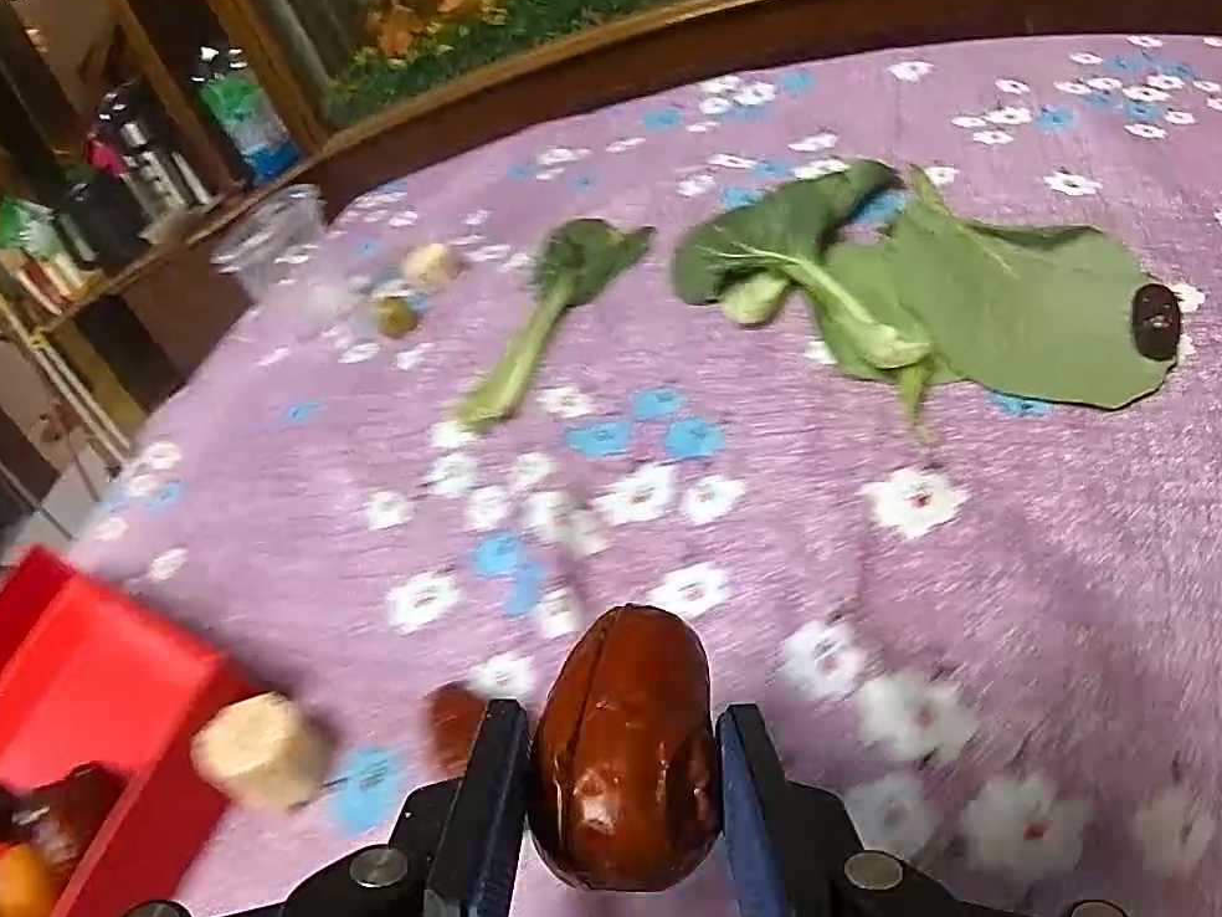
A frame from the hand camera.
Query: camera frame: the location of the glossy brown date-like fruit seen at (629,768) relative to the small orange seen at (21,892), as left/right, up/down, forward/back distances? I need it in millimeters.
Result: 204 to the right, 90 up, 72 back
Query: Is the glossy brown date-like fruit seen at (629,768) more than 10 mm wide? Return a boolean.
Result: True
Query: relative to the red tray seen at (63,674), is the small orange seen at (21,892) down or up in the photo
Result: down
Query: Would a robot that picked up the red tray seen at (63,674) and carried it to the glossy brown date-like fruit seen at (629,768) need to move it farther from the camera or closer to the camera?
Result: closer
Query: When the glossy brown date-like fruit seen at (629,768) is moved to the red tray seen at (63,674), does it go right or left in the photo?
Result: left
